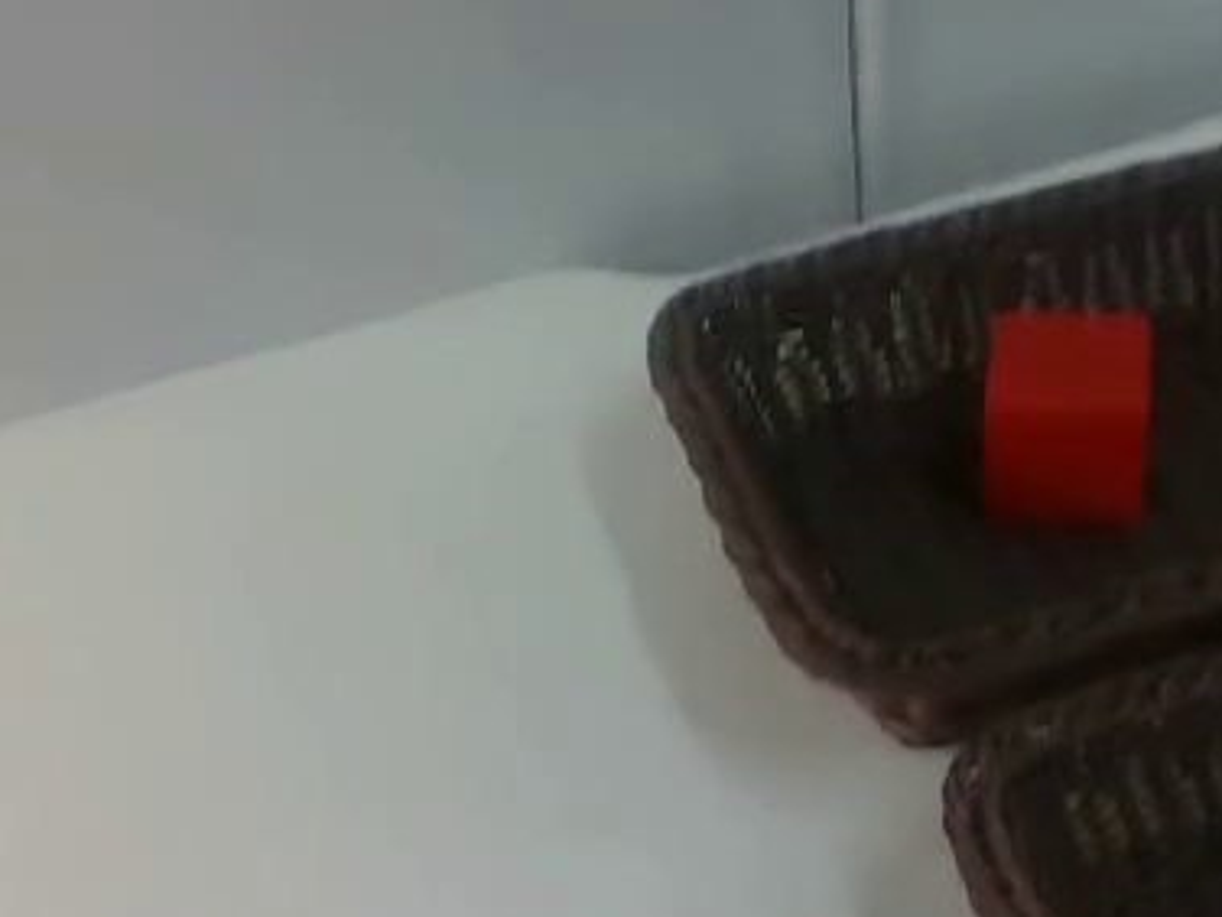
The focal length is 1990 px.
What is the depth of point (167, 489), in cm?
71.4
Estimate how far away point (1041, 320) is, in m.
0.64
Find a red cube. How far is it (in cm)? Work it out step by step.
Location: (1067, 385)
Opposite edges: (1061, 519), (1072, 314)
Apparent size = √((1072 − 1061)² + (519 − 314)²) = 205 px
True size ≈ 6.5 cm
Depth = focal length × true size / apparent size = 1990 × 6.5 / 205 = 63.1 cm
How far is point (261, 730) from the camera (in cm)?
63.2
